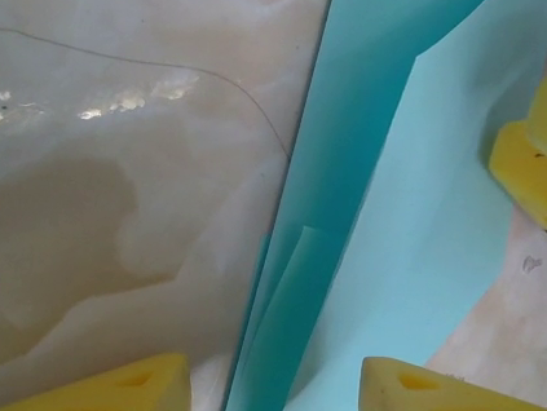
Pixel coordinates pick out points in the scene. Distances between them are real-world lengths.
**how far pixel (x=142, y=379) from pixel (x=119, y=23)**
about 5.7 cm

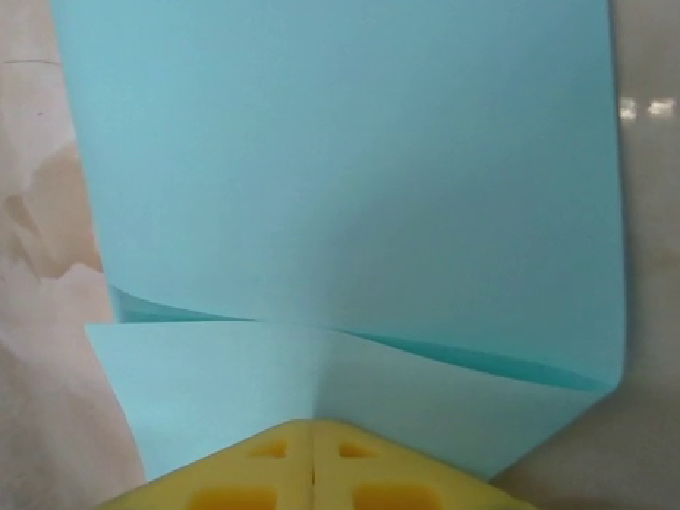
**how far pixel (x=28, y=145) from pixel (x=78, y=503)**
about 9.3 cm

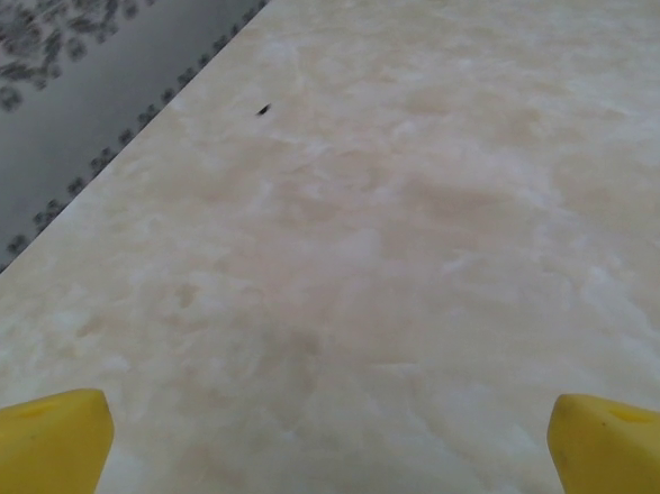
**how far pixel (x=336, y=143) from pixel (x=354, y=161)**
about 2.1 cm

